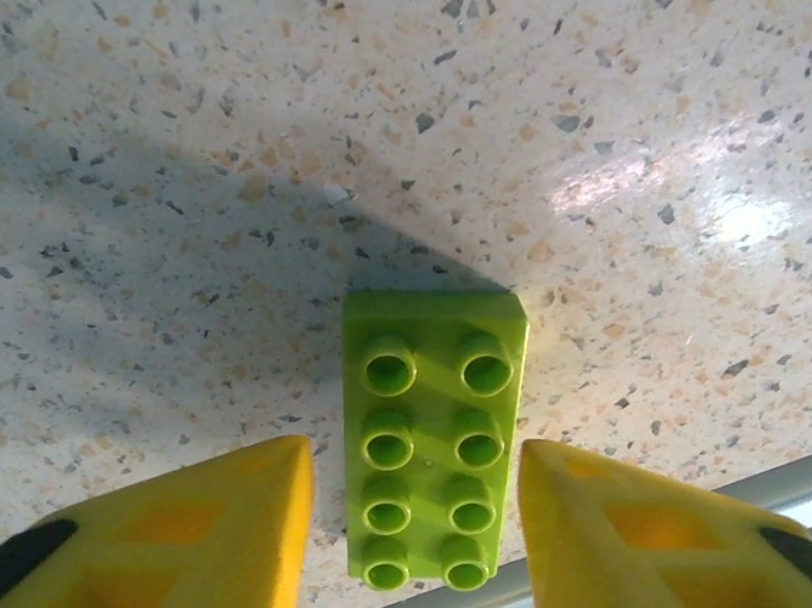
What is the separation between the fingertips and the lime green brick at pixel 433,361? Roughly is fine. Answer: approx. 2 cm
